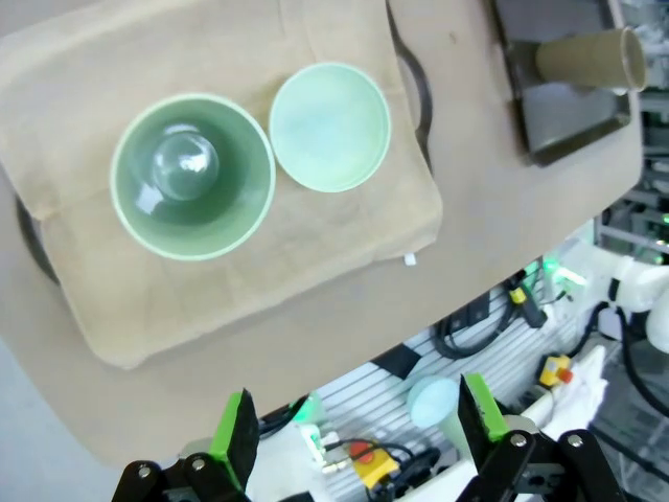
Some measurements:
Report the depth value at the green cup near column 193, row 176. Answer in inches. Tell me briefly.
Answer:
The green cup near column 193, row 176 is at a depth of 11.5 in.
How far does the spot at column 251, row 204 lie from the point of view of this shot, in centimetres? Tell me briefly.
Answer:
The spot at column 251, row 204 lies at roughly 22.2 cm from the camera.
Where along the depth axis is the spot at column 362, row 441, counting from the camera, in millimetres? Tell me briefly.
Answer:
The spot at column 362, row 441 lies at roughly 680 mm from the camera.
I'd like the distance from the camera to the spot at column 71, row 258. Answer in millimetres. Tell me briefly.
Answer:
Looking through the camera, the spot at column 71, row 258 is about 292 mm away.
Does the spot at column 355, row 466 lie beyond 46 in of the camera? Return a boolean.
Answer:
False
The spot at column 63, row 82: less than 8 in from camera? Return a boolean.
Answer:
False
